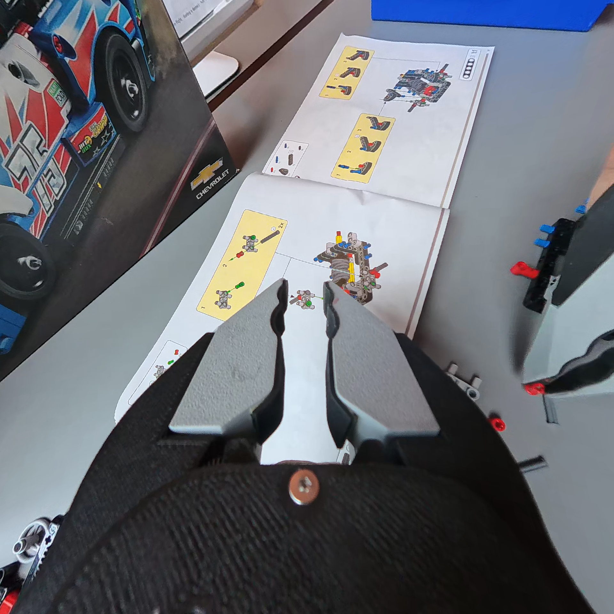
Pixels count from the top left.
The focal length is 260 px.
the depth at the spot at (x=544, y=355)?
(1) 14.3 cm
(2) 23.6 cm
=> (1)
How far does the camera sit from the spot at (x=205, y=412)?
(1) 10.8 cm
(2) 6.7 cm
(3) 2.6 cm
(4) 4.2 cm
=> (2)
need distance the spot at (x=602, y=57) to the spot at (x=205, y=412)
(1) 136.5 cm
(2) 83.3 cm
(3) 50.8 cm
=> (3)
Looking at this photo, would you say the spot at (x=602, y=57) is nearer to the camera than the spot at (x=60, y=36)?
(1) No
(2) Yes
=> (1)
